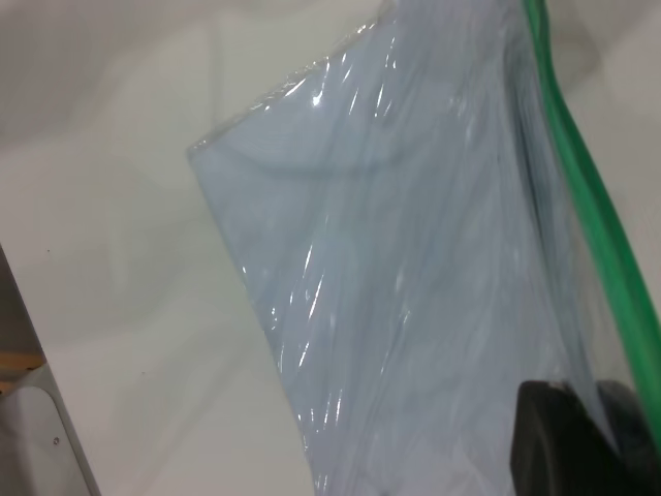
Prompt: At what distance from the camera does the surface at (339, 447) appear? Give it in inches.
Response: 12.6 in from the camera.

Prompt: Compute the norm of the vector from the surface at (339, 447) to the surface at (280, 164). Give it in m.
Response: Roughly 0.161 m in a straight line.

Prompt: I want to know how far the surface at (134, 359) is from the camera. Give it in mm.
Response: About 384 mm from the camera.

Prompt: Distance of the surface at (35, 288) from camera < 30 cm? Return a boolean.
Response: false

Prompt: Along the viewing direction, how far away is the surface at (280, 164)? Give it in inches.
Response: I'd say 14.4 in.

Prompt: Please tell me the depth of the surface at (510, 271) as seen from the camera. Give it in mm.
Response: Somewhere near 304 mm.

